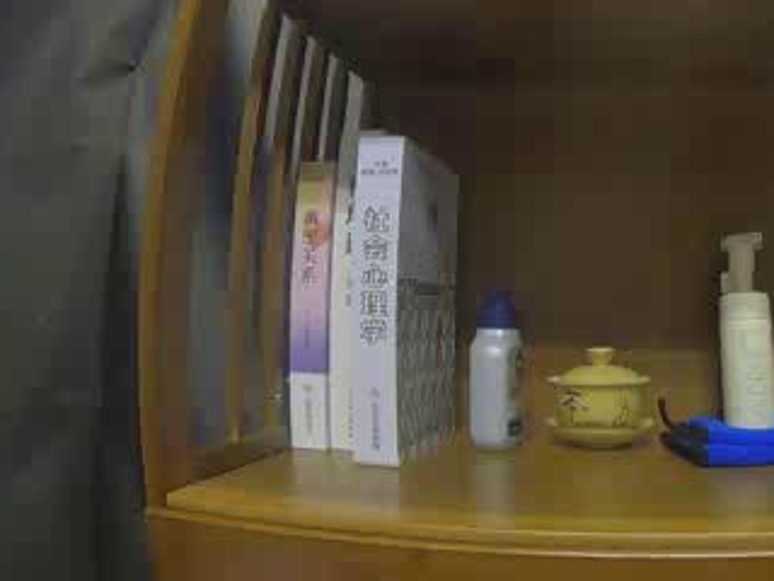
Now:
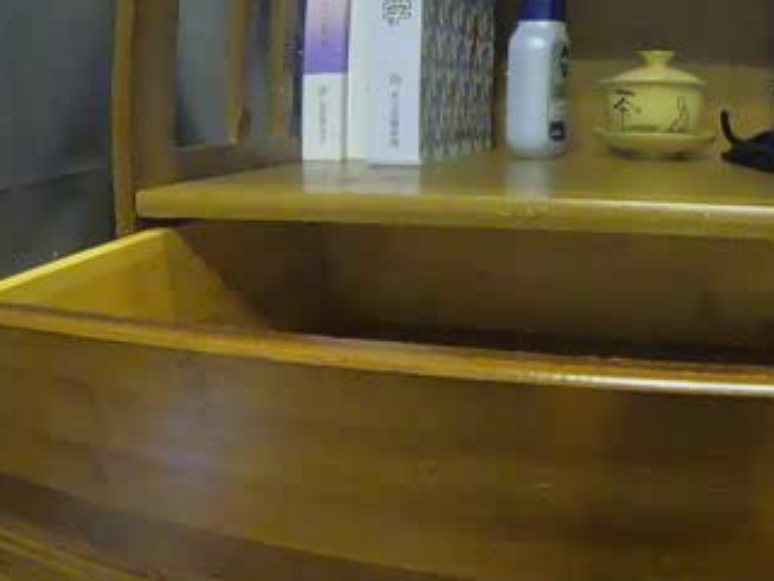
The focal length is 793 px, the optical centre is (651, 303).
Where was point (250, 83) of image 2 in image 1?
[246, 379]
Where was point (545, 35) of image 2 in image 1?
[502, 343]
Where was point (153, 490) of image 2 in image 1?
out of view
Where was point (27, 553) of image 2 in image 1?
out of view
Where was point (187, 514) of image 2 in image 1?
out of view
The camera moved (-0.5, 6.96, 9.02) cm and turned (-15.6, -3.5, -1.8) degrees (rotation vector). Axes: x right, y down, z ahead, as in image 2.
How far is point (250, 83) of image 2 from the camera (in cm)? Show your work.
In image 1: (246, 379)
Lens distortion: too large to triangulate
Estimated depth ≈ 41.4 cm
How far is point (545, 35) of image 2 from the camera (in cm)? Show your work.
In image 1: (502, 343)
Lens distortion: too large to triangulate
Estimated depth ≈ 49.4 cm
